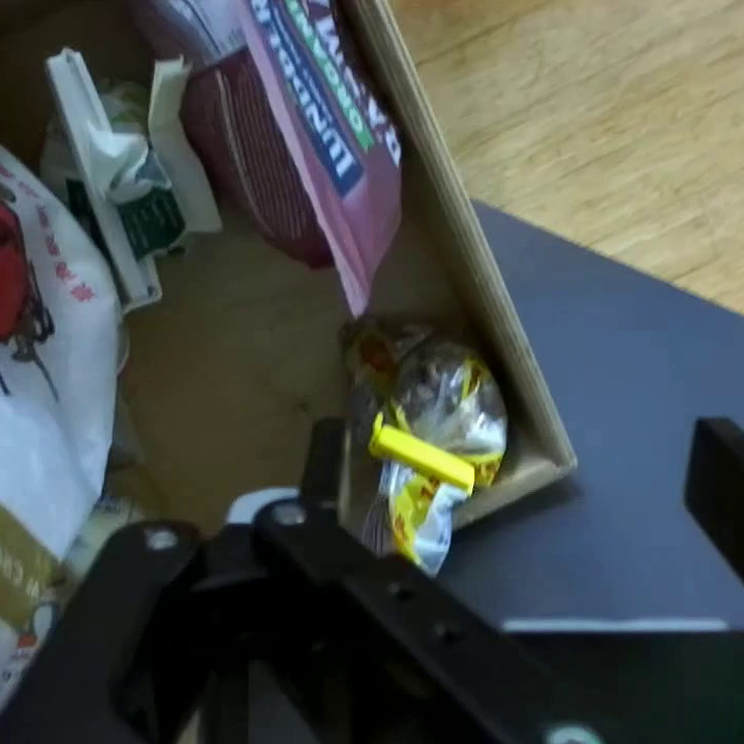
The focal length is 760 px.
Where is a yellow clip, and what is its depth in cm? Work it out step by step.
Position in the image: (423, 456)
Edges: (372, 433), (474, 477)
Apparent size = √((474 - 372)² + (477 - 433)²) = 111 px
Actual size ≈ 5.5 cm
Distance from the camera = focal length × actual size / apparent size = 760 × 5.5 / 111 = 37.7 cm
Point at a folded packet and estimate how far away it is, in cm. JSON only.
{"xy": [152, 220], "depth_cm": 30.7}
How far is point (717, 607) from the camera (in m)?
0.324
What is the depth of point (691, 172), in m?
1.354
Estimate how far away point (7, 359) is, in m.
0.243
